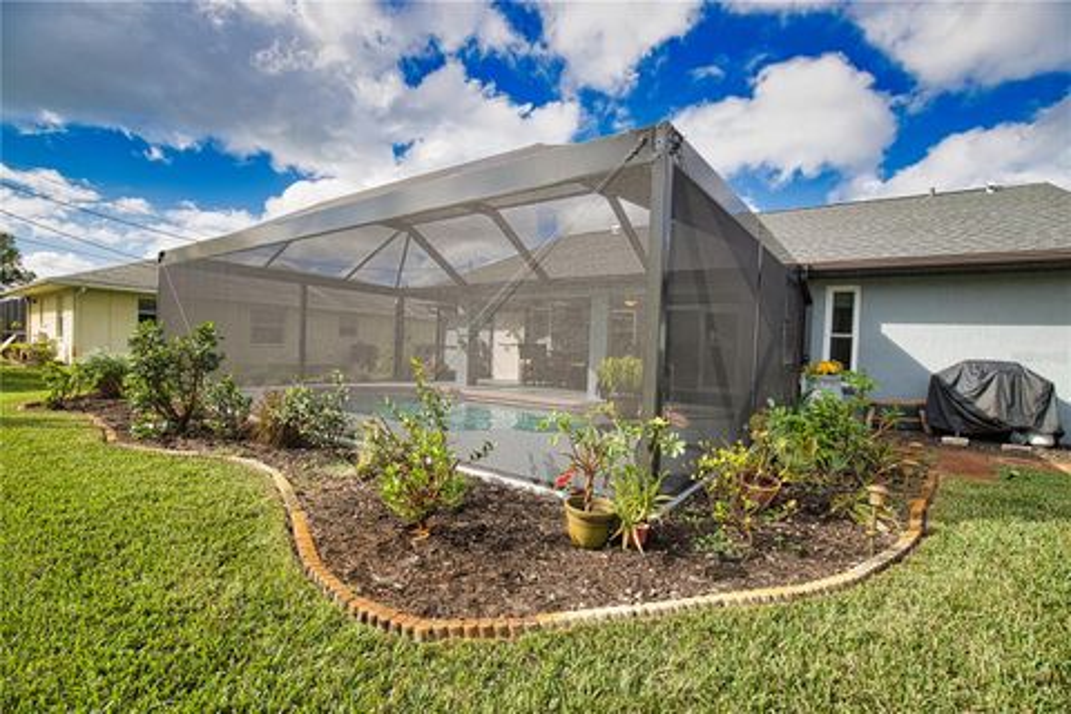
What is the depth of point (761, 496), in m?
3.607
